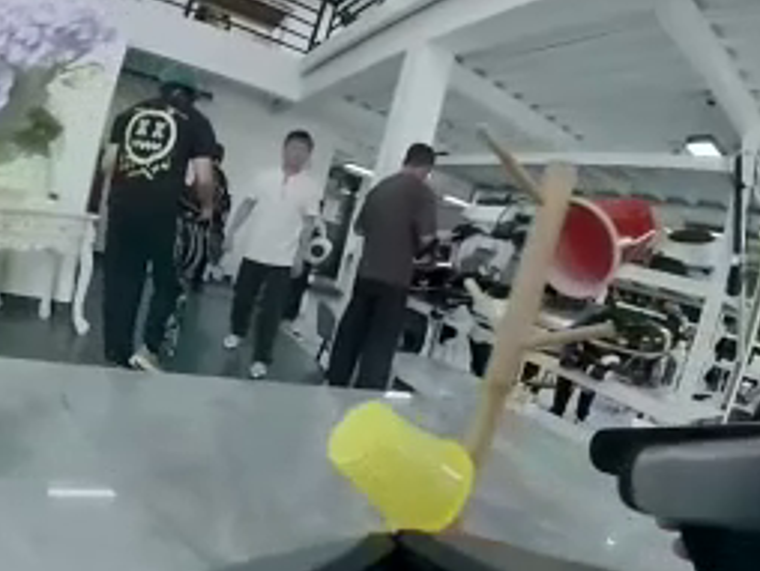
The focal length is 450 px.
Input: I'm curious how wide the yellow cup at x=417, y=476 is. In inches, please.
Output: 2.2in or so.
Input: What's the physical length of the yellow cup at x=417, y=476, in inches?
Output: Maybe 3.7in.
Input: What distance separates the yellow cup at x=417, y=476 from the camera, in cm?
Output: 26.9cm, roughly.
